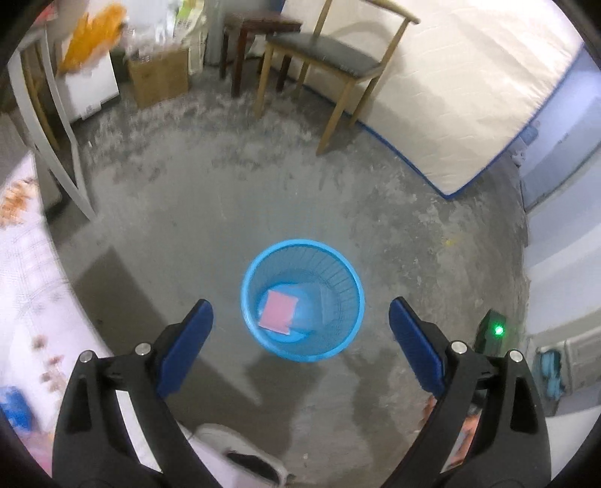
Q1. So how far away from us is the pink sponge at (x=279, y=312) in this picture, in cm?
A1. 56.5 cm

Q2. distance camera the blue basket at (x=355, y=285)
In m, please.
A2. 0.478 m

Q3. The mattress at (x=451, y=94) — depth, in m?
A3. 0.702 m

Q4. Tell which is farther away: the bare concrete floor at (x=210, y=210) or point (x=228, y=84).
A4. Point (x=228, y=84)

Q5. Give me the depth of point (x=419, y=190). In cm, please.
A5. 101.6 cm

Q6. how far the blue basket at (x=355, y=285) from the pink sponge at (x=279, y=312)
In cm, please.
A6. 21.1 cm

